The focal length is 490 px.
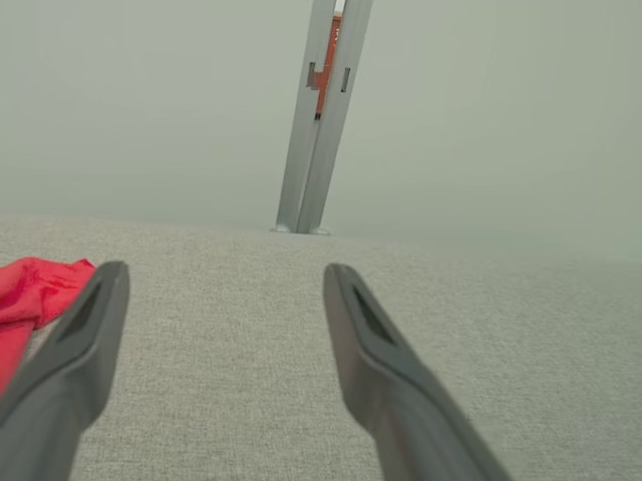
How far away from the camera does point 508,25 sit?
779 millimetres

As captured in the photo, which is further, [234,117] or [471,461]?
[234,117]

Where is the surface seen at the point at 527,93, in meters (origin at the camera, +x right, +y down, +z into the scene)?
(0.309, -0.226, 0.836)

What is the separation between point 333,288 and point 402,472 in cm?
4.0

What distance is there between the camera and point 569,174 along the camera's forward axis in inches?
36.30

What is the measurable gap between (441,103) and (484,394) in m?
0.570

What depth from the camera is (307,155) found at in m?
0.798

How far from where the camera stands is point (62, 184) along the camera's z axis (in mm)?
717

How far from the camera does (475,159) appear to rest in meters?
0.868

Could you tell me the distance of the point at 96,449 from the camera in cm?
22.8

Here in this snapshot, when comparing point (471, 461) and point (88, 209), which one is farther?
point (88, 209)

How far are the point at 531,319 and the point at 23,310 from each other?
15.17 inches

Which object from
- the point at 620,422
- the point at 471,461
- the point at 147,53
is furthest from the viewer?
the point at 147,53

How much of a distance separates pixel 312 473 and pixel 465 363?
0.152 metres

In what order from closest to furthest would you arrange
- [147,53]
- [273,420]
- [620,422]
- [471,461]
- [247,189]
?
1. [471,461]
2. [273,420]
3. [620,422]
4. [147,53]
5. [247,189]

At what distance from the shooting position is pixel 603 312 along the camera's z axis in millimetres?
480

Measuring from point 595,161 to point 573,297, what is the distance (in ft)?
1.676

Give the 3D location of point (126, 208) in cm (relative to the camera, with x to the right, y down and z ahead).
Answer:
(-31.5, -5.4, 76.1)

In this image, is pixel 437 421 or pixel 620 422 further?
pixel 620 422

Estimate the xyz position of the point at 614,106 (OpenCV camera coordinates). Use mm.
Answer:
(454, -211, 881)

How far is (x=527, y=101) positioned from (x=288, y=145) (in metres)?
0.374

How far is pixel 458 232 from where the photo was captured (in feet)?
3.043

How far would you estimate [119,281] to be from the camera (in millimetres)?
92
